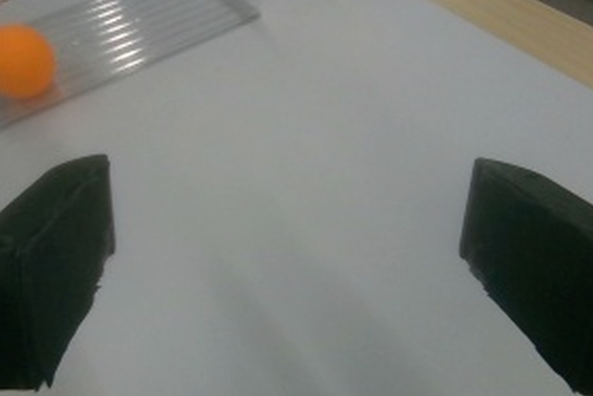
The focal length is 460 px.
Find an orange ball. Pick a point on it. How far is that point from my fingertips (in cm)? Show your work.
Where the fingertips would meet: at (281, 174), depth ≈ 11.2 cm
Orange ball: at (15, 58), depth ≈ 24.6 cm
Forward = object depth - fingertip depth = 24.6 - 11.2 = 13.4 cm
Right of the fingertips ≈ -13.2 cm
Down from the fingertips ≈ -5.5 cm
Total distance = sqrt(forward^2 + right^2 + down^2) = sqrt(13.4^2 + (-13.2)^2 + (-5.5)^2) = 19.6 cm
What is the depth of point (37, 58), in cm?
25.2
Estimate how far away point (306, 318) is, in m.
0.189
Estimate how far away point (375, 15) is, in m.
0.324
